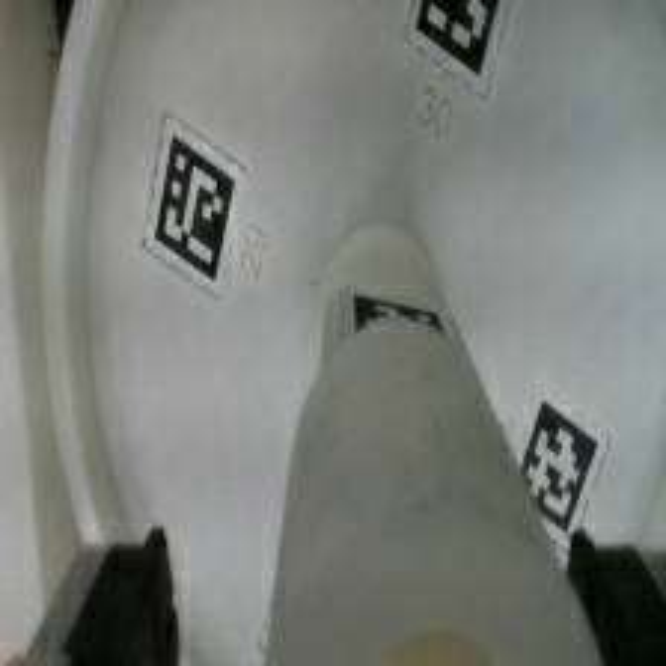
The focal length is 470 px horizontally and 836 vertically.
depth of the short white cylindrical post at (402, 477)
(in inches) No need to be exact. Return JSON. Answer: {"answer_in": 2}
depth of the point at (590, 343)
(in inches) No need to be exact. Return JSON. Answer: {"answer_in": 6}
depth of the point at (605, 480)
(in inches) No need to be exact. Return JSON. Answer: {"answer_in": 6}
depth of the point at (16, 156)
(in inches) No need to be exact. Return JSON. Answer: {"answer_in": 5}
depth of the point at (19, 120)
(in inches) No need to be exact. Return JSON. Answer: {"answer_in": 5}
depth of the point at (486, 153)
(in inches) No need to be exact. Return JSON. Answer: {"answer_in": 6}
